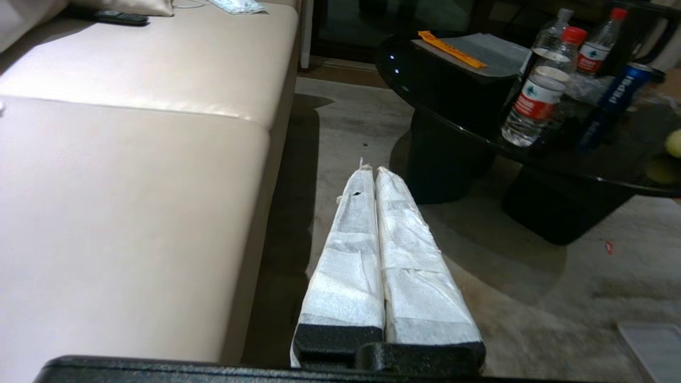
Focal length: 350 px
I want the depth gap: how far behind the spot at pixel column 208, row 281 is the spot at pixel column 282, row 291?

19.7 in.

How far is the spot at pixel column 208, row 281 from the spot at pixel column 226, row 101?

16.8 in.

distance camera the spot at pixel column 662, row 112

37.2 in.

